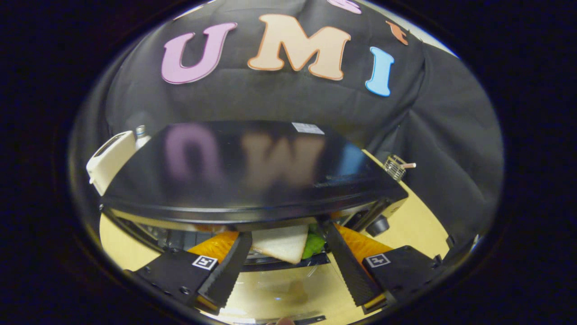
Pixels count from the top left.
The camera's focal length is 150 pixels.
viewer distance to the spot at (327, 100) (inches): 19.8
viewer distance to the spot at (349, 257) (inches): 3.0
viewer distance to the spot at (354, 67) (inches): 16.3
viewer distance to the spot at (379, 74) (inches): 17.3
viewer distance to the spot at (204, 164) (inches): 4.5
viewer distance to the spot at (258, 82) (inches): 15.9
